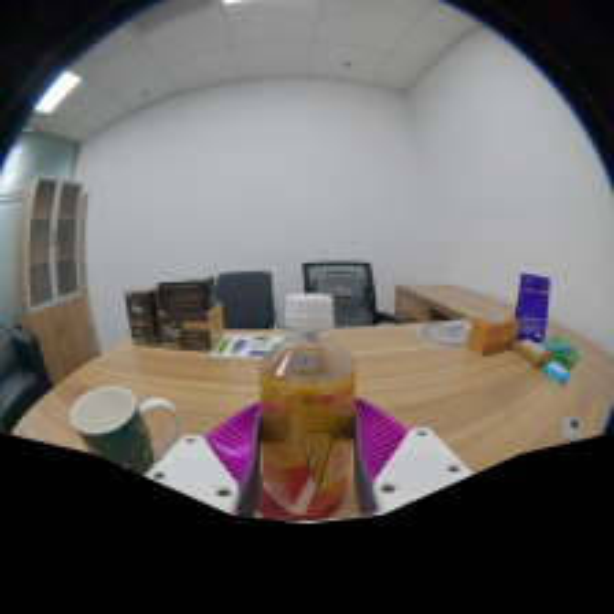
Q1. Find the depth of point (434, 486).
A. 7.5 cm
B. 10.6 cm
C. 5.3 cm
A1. C.

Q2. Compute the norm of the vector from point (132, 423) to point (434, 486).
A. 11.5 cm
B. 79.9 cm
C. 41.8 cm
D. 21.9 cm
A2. D.

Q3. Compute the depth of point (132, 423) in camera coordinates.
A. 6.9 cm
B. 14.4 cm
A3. B.

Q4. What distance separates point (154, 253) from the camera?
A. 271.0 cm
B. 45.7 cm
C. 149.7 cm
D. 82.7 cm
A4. C.

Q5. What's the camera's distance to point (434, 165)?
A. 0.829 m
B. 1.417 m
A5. B.

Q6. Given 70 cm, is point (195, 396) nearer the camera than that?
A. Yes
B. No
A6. A.

